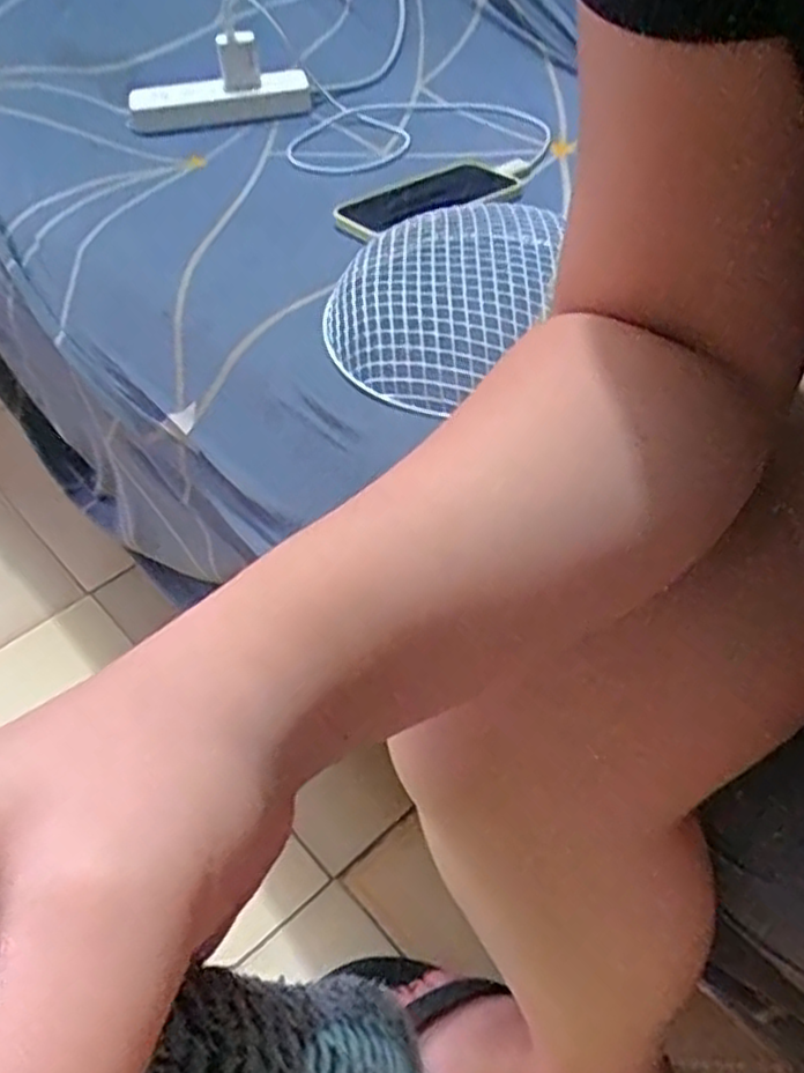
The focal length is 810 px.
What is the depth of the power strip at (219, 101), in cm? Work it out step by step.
Edges: (129, 113), (311, 91)
Real size ≈ 19.7 cm
Size in pixels = √((311 - 129)² + (113 - 91)²) = 183 px
Depth = focal length × real size / size in pixels = 810 × 19.7 / 183 = 87.2 cm
